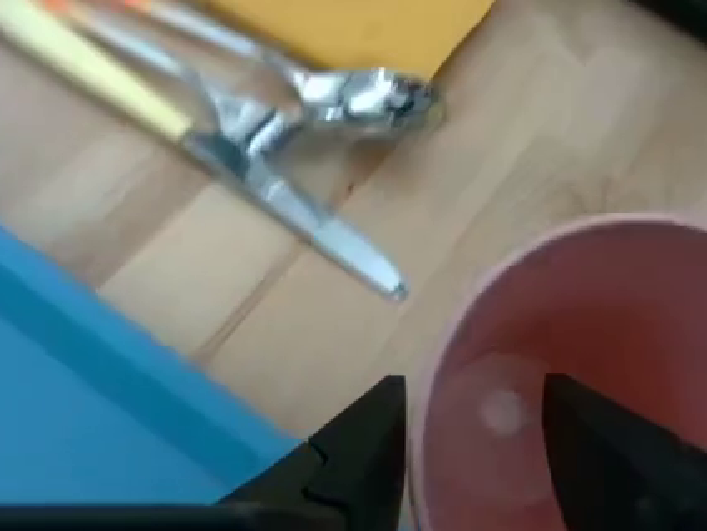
Operator: In the gripper's camera frame: up or down to point at the spoon at <381, 102>?
Robot: up
Operator: Measure the sideways offset of the spoon at <381, 102> from the jaws. (Unit: inches) Positive means right.
Robot: -1.0
Operator: How far to go forward till I'm level with the cream-handled knife at <227, 157>? (Unit: inches)
Robot: 4.8
